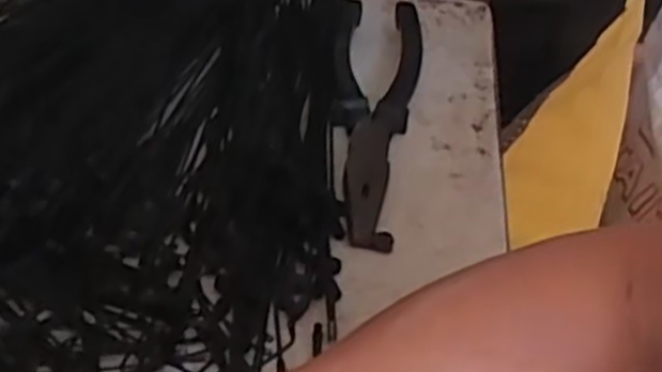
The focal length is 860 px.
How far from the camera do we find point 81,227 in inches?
15.74

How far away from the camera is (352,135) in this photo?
0.462 meters

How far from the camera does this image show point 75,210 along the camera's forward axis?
40.3cm

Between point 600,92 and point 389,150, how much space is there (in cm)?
23.5

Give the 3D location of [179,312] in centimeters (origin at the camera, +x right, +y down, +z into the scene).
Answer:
(-6.7, 5.5, 37.8)

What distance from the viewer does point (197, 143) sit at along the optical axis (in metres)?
0.455

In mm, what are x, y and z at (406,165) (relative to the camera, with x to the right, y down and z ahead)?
(40, -11, 454)

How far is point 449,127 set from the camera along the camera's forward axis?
1.581 ft

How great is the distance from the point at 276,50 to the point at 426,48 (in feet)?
0.312

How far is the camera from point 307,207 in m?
0.422

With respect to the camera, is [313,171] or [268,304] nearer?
[268,304]

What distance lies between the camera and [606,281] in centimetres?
31.8

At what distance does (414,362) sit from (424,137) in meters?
0.210

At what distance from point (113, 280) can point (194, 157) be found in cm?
8.8

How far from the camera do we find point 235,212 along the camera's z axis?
41.7cm

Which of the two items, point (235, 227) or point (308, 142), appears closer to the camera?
point (235, 227)

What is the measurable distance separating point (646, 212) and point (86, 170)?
58.4cm

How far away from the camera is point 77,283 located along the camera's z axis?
15.05 inches

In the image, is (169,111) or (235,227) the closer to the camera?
(235,227)

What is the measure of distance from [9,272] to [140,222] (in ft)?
0.209

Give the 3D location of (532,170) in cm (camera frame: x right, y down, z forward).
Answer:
(14.3, -1.1, 61.6)
